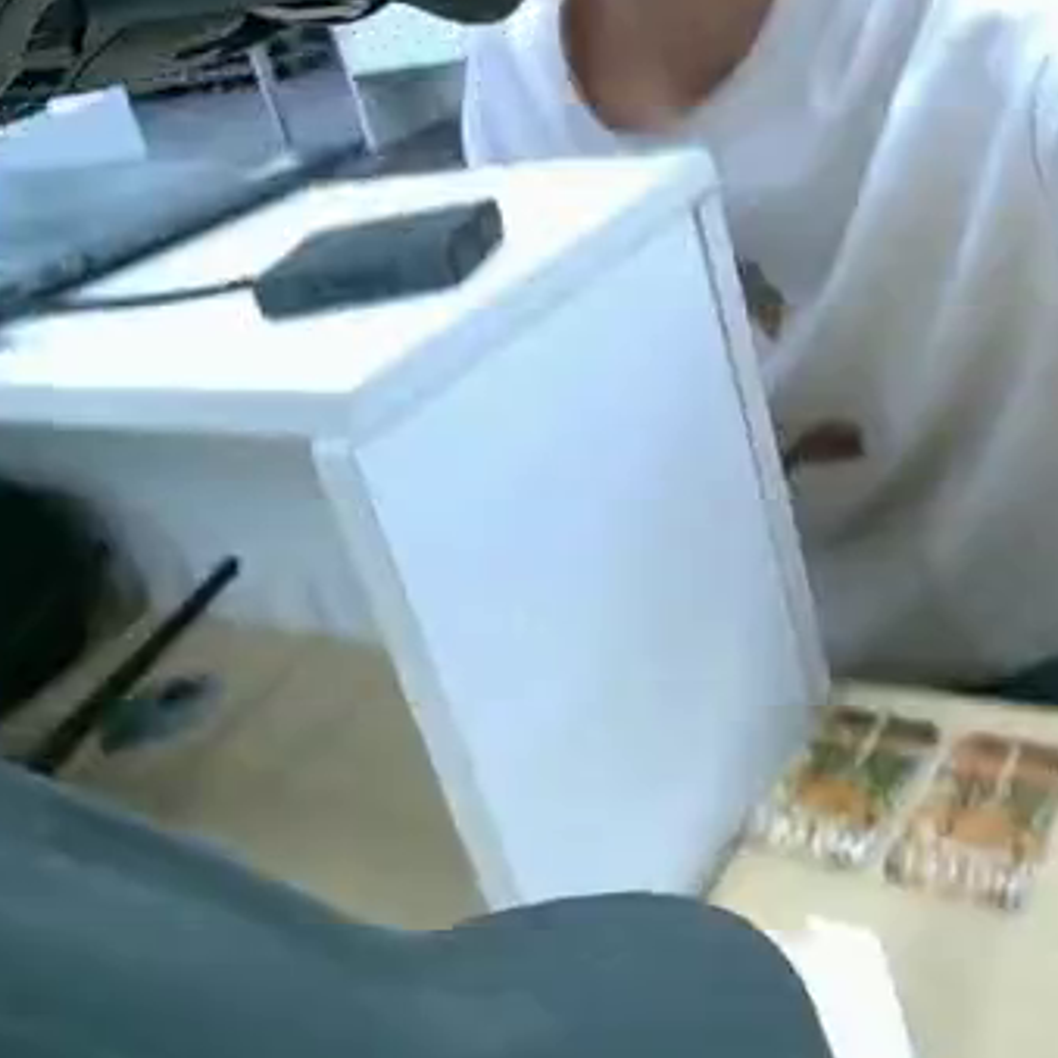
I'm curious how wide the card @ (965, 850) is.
4.6 centimeters

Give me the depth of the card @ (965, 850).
49.6 centimeters

